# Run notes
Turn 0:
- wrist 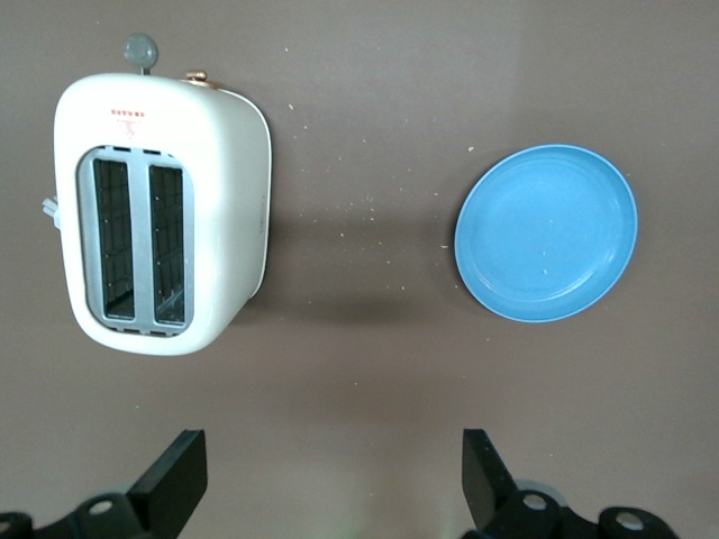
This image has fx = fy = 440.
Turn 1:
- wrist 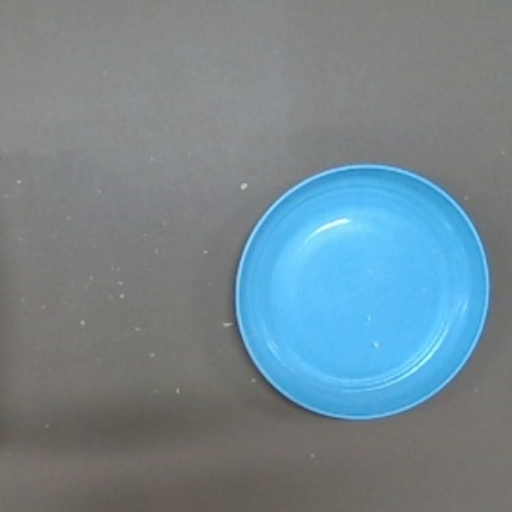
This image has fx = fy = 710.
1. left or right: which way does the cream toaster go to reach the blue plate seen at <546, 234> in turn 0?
right
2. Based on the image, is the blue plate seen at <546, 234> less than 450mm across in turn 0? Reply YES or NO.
YES
